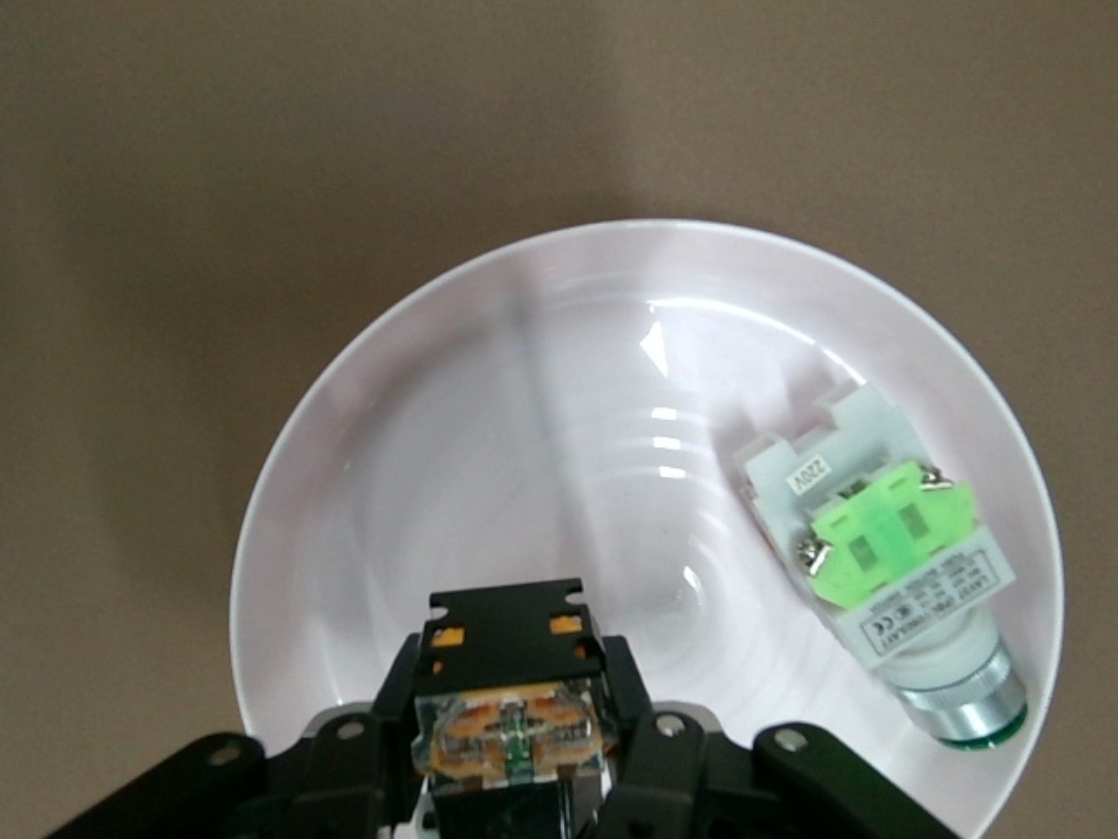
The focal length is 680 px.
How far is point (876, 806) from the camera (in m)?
0.093
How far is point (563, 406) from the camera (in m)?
0.155
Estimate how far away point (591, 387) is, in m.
0.154
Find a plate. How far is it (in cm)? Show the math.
Position in the image: (537, 420)
Endpoints: (267, 460), (1060, 555)
Span in pixels = sqrt((1060 - 267)**2 + (555 - 460)**2) = 799 px
True span ~ 17.1 cm
Depth = focal length * true span / span in pixels = 680 * 17.1 / 799 = 14.6 cm
